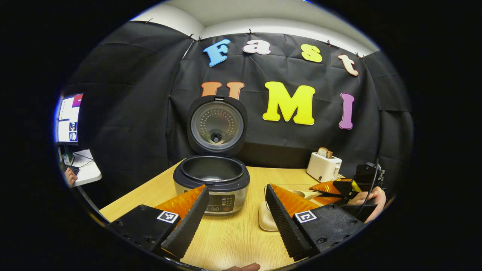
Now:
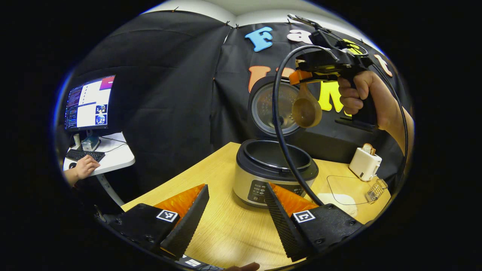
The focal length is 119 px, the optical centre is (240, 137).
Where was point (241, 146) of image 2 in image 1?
[180, 164]
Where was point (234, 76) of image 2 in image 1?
[187, 93]
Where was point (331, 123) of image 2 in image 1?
[282, 132]
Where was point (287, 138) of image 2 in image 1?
[226, 152]
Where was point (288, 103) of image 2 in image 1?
[224, 120]
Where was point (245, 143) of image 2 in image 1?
[184, 160]
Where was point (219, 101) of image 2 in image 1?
[173, 118]
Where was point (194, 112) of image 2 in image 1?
[150, 129]
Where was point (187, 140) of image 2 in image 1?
[146, 157]
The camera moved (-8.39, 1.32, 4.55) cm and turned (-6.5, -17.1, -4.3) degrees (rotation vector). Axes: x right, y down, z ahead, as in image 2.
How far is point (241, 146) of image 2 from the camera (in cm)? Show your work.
Same point in image 1: (180, 164)
Lens distortion: too large to triangulate
Estimated depth: about 32.0 cm
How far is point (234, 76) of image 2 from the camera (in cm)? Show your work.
Same point in image 1: (187, 93)
Lens distortion: too large to triangulate
Estimated depth: about 75.2 cm
